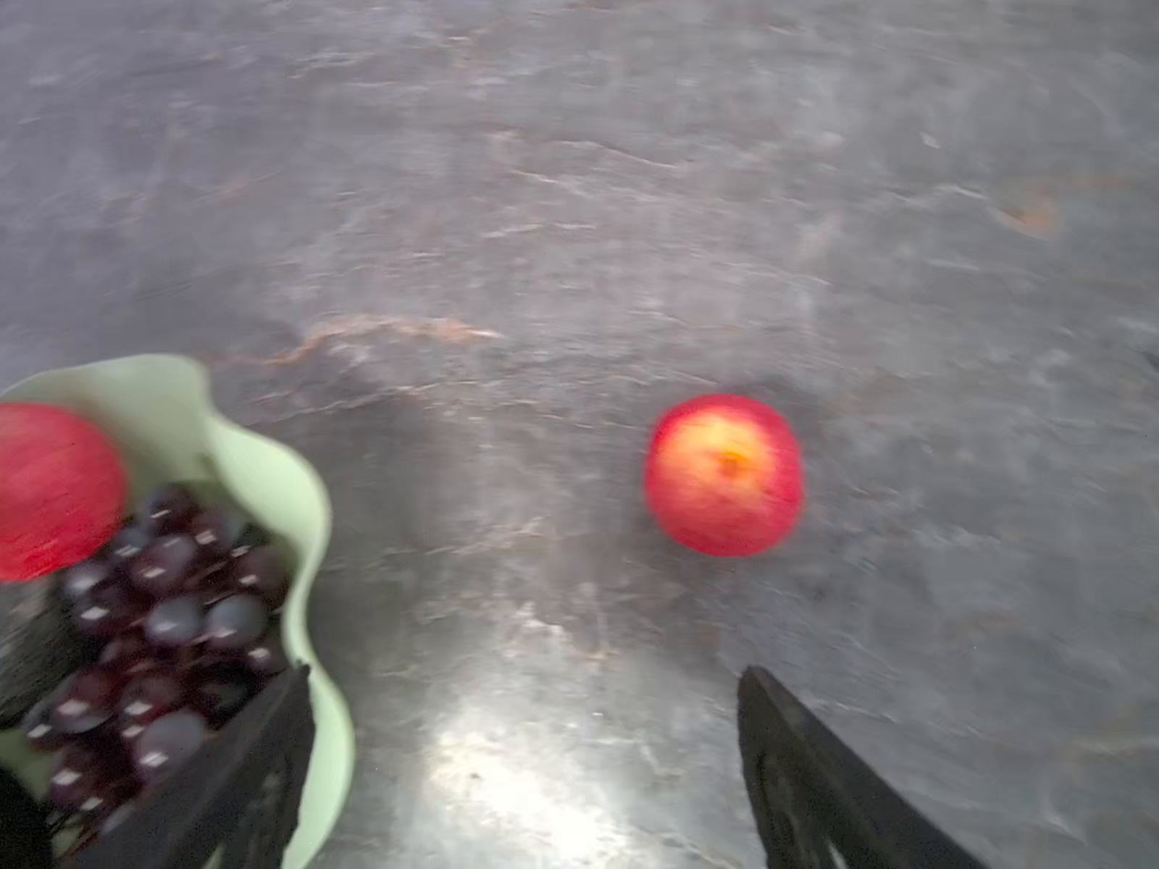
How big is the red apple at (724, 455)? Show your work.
Physical size ≈ 4.9 cm
Edges: (724, 395), (724, 555)
Size in the image = 555 - 395 = 160 px
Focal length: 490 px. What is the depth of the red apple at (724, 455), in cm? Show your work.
Depth = focal length × physical size / size in the image = 490 × 4.9 / 160 = 15.0 cm
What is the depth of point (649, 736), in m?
0.178
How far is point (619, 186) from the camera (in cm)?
23.2
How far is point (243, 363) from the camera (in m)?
0.253
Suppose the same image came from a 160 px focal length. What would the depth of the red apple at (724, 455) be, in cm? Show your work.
Depth = focal length × physical size / size in the image = 160 × 4.9 / 160 = 4.9 cm
